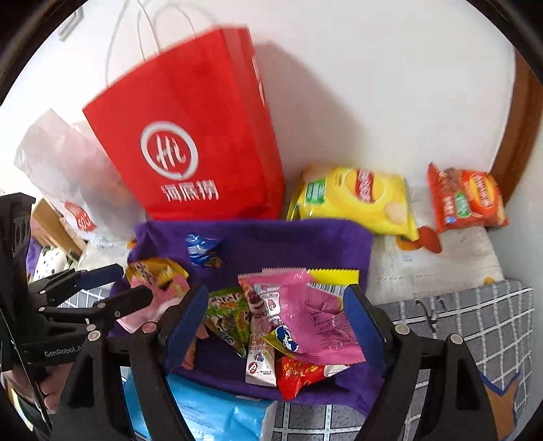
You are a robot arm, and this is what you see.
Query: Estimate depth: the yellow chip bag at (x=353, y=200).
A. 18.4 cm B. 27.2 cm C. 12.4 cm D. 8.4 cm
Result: B. 27.2 cm
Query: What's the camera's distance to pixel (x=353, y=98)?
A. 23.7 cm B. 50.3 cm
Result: A. 23.7 cm
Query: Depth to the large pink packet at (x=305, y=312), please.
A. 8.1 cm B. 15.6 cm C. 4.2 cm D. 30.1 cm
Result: B. 15.6 cm
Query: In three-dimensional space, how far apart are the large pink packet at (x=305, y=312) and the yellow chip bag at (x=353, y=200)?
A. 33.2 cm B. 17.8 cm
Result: B. 17.8 cm
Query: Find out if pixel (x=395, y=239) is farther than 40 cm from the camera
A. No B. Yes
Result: A. No
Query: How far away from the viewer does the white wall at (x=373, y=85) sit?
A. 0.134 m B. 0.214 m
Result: B. 0.214 m
